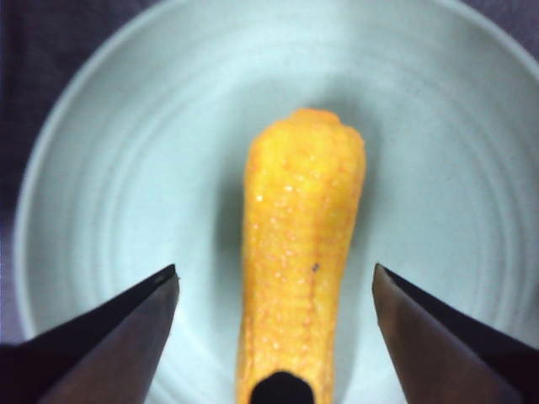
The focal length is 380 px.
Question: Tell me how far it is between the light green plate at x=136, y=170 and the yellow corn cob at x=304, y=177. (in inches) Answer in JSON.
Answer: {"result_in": 3.0}

